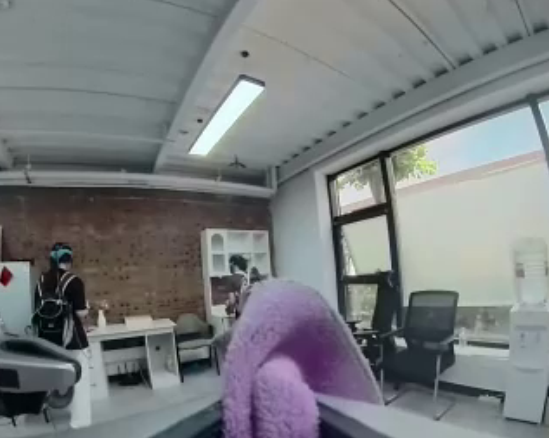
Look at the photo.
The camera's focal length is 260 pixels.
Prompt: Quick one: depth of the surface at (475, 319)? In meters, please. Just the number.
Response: 2.13

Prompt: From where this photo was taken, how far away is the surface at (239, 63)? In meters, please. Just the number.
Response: 2.05

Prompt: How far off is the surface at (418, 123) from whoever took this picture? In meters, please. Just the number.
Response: 2.50

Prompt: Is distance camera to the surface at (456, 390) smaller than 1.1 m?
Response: Nope.

